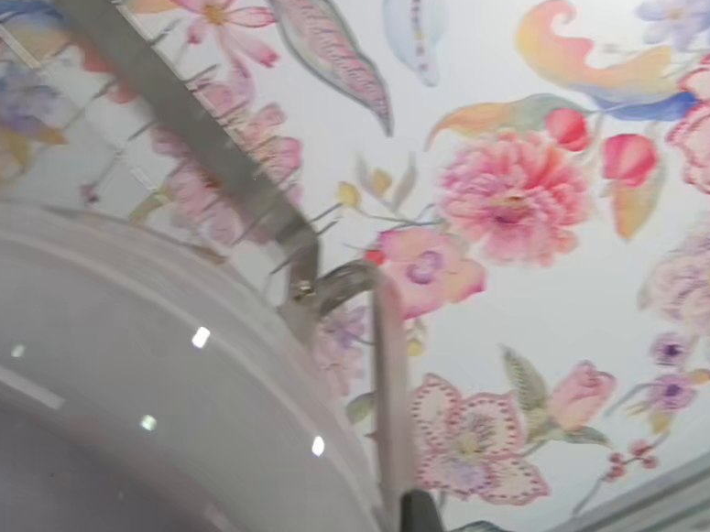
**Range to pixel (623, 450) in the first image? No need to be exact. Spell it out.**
sixty-two centimetres

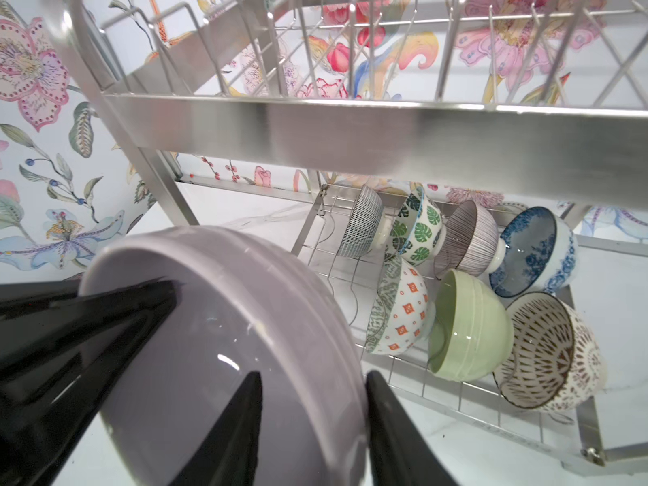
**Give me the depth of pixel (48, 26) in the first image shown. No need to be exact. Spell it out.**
fifty-one centimetres

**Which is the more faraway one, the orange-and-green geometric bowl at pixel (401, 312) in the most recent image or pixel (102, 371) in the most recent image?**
the orange-and-green geometric bowl at pixel (401, 312) in the most recent image

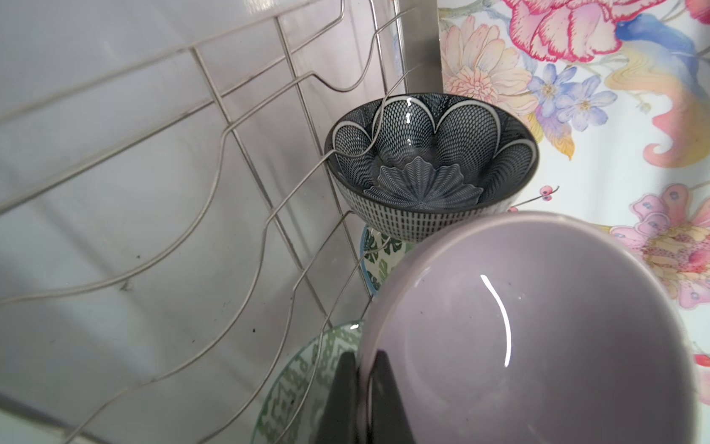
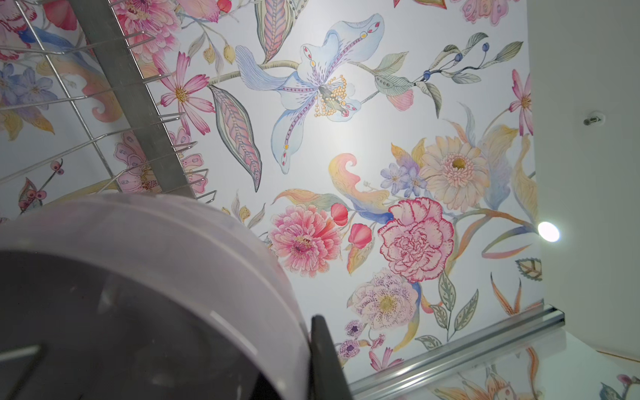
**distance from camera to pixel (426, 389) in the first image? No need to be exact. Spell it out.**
sixty-two centimetres

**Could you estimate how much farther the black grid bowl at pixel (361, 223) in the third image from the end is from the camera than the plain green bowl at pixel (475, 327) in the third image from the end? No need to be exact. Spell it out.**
eleven centimetres

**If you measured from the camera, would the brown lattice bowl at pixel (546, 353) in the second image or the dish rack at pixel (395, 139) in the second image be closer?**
the dish rack

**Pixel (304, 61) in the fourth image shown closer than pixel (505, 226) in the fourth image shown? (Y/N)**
Y

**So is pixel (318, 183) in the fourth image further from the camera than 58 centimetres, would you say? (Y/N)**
N

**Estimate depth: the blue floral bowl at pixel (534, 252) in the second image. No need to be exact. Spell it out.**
forty centimetres

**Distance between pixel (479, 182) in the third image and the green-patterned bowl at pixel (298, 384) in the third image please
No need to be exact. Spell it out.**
fifteen centimetres

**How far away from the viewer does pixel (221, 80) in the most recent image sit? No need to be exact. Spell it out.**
thirty-five centimetres

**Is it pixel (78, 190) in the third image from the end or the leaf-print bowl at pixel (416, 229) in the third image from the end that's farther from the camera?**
pixel (78, 190) in the third image from the end

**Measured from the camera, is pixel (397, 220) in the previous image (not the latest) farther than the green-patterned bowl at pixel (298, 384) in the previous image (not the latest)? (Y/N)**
N

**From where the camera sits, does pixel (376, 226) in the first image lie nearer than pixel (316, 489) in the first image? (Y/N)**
N

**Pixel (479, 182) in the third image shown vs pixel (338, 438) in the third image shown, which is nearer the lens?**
pixel (338, 438) in the third image shown

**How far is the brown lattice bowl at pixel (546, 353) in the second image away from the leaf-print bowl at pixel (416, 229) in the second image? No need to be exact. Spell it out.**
eighteen centimetres

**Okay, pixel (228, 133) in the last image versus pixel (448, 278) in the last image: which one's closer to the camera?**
pixel (228, 133) in the last image

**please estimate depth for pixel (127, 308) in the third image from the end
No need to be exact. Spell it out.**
eleven centimetres

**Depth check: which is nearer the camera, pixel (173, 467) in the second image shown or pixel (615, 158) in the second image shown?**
pixel (615, 158) in the second image shown

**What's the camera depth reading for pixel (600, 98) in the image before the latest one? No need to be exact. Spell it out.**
twenty-seven centimetres

